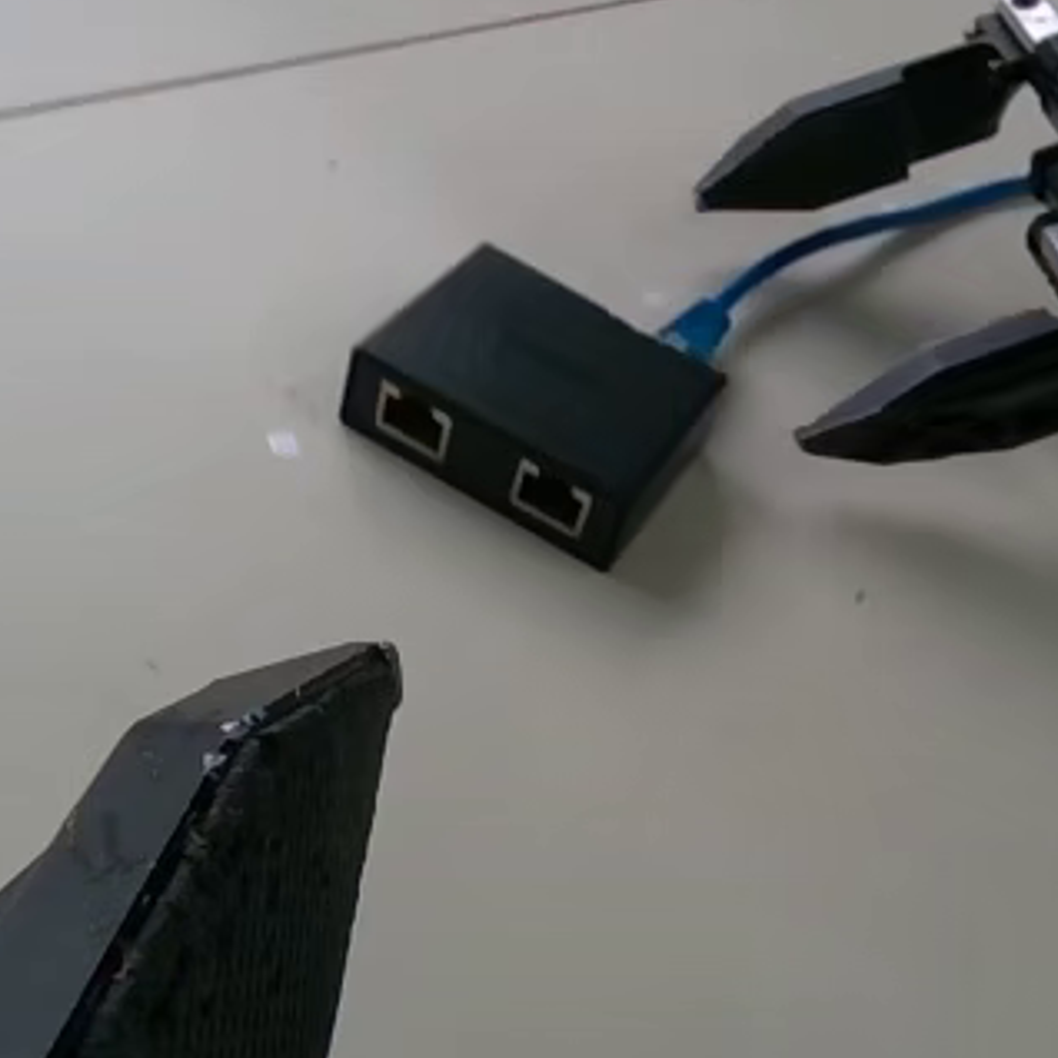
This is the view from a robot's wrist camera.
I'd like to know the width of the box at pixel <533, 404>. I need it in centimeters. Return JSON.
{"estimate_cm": 5.5}
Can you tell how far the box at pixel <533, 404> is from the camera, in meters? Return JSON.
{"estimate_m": 0.223}
